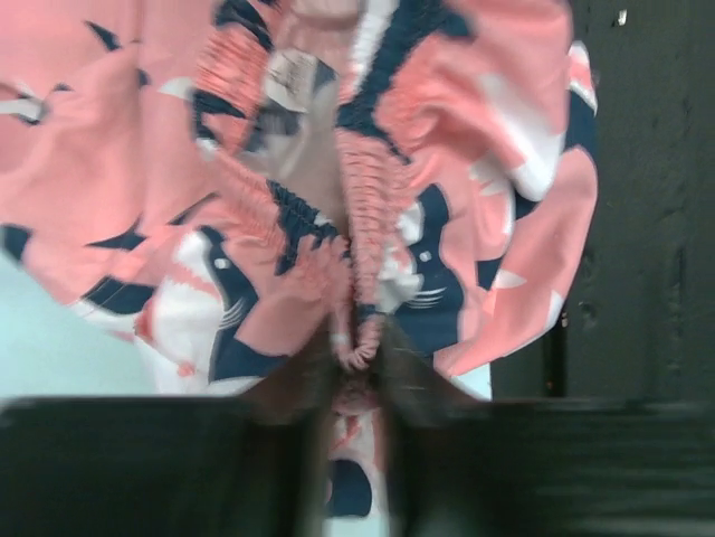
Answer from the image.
> I'm checking: the gathered elastic waistband seen at (x=363, y=213) further than 59 mm from the camera?
Yes
> I'm checking: pixel (x=317, y=26) further than 300 mm from the camera?
No
> I'm checking: pixel (x=31, y=379) further than 200 mm from the camera?
Yes
> I'm checking: pixel (x=545, y=83) further than 100 mm from the camera?
Yes
